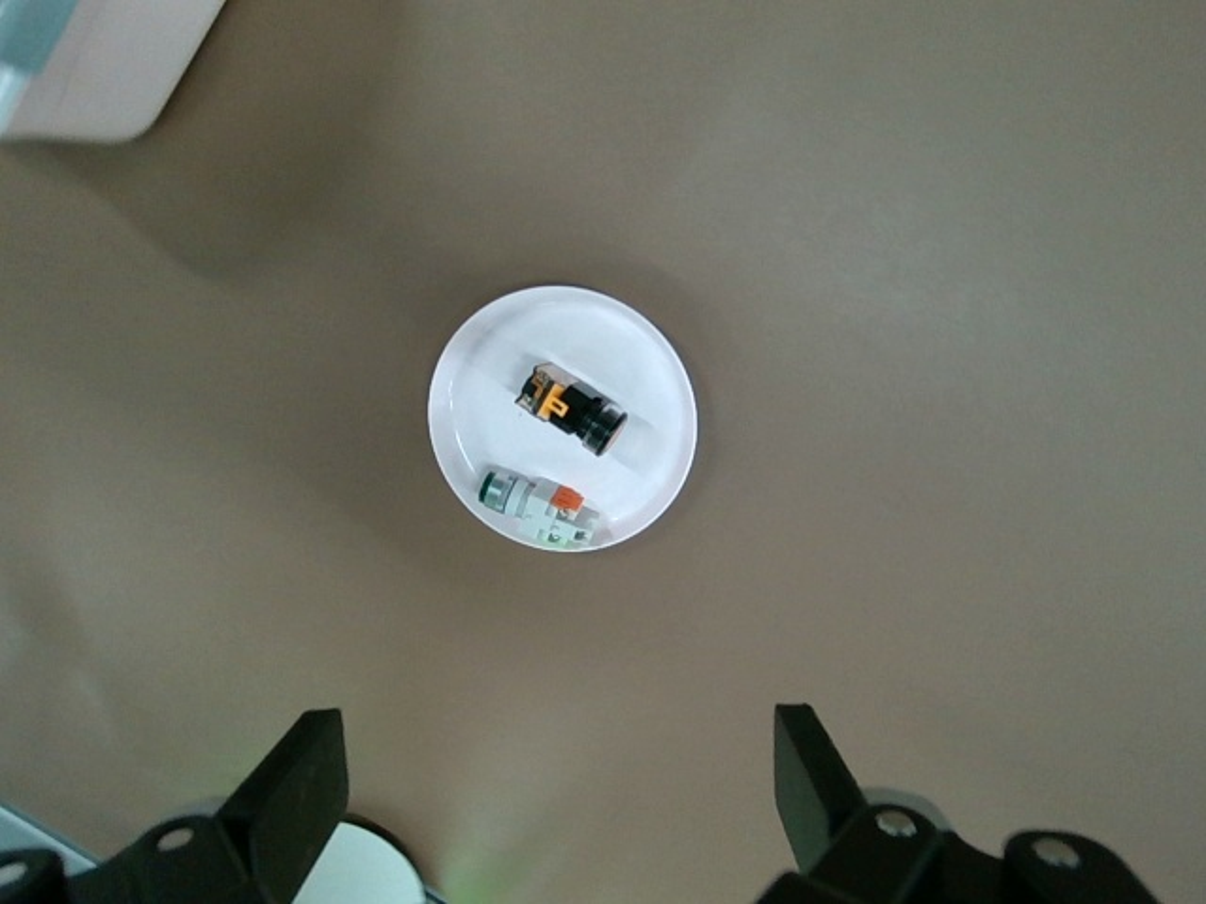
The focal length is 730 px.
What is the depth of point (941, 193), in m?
0.435
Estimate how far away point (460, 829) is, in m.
0.625
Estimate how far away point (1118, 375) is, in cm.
44.8
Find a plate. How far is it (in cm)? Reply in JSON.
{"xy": [579, 330], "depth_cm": 48.2}
